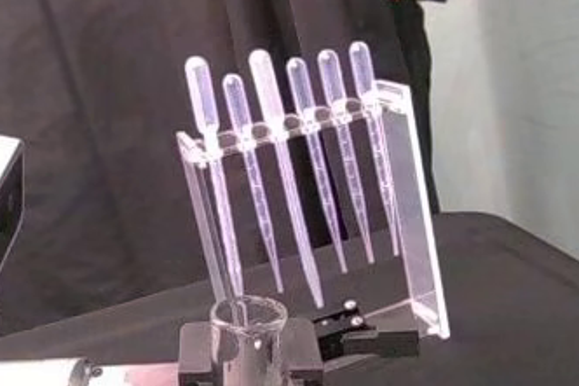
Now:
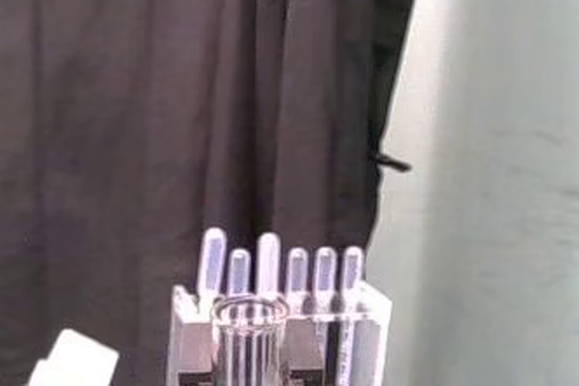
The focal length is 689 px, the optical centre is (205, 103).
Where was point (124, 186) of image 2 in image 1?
[163, 96]
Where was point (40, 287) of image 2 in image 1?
[114, 217]
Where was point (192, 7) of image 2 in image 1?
out of view
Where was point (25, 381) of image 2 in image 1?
[127, 310]
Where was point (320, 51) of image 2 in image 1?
out of view
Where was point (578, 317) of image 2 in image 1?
out of view
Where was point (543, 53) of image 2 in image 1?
out of view
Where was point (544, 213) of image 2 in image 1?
out of view
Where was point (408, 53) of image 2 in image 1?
out of view
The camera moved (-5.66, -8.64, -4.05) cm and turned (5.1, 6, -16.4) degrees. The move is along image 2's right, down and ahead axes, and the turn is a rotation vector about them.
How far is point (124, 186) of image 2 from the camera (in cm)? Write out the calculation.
In image 1: (163, 96)
Lens distortion: small
Without the rotation = (163, 96) rotated by (-5.1, -6, 16.4) degrees = (86, 135)
Disparity in y = 135 - 186 = -51 px
Pixels from centre = 135 - 103 = 32 px
Depth = (focal length * move down - pixels from centre * move ahead) / disparity = (689 * (-8.64) - 32 * (-4.05)) / (-51) = (-5952.96 - (-129.6)) / (-51) = -5823.36 / (-51) = 114.2 cm
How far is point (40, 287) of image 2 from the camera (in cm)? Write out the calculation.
In image 1: (114, 217)
Lens distortion: small
Without the rotation = (114, 217) rotated by (-5.1, -6, 16.4) degrees = (-1, 241)
Disparity in y = 241 - 287 = -46 px
Pixels from centre = 241 - 103 = 138 px
Depth = (focal length * move down - pixels from centre * move ahead) / disparity = (689 * (-8.64) - 138 * (-4.05)) / (-46) = (-5952.96 - (-558.9)) / (-46) = -5394.06 / (-46) = 117.3 cm
